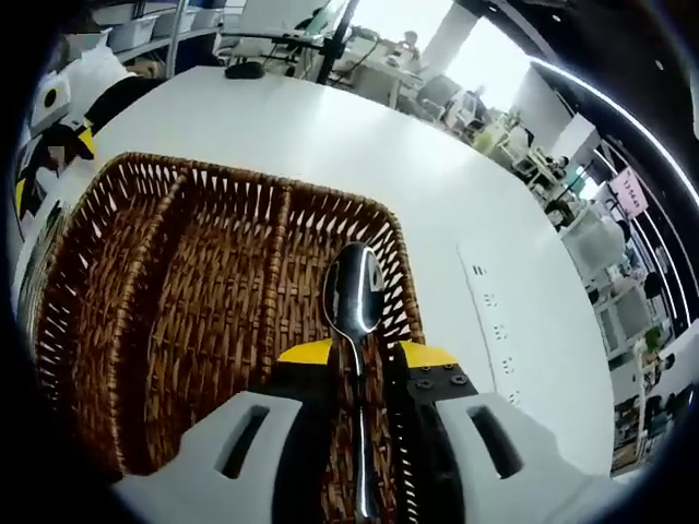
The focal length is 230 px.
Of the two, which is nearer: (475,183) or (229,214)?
(229,214)

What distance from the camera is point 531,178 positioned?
270.3 cm

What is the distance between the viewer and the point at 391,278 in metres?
0.160

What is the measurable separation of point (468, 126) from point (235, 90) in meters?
3.937

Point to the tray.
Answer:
(164,328)

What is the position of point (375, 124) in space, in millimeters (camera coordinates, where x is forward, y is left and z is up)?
(412, -23, 229)

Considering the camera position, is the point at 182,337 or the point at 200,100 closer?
the point at 182,337

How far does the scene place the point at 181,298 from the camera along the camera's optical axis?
0.378 feet

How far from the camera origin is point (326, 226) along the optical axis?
0.611 ft

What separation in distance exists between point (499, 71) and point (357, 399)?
491.7cm

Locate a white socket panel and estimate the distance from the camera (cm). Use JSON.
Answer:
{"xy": [494, 322], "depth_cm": 21.5}

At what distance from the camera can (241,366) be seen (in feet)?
0.359

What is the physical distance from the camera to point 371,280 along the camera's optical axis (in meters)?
0.151

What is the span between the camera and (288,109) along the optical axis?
1.071ft

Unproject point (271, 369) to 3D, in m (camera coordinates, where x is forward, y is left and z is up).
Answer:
(0.084, 0.040, -0.056)

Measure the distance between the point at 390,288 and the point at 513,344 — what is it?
0.184 metres

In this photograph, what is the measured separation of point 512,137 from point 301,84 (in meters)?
3.288

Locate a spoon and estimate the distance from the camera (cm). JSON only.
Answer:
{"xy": [353, 289], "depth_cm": 14.4}

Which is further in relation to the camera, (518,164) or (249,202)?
(518,164)

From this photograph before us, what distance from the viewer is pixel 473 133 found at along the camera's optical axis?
334.4 centimetres
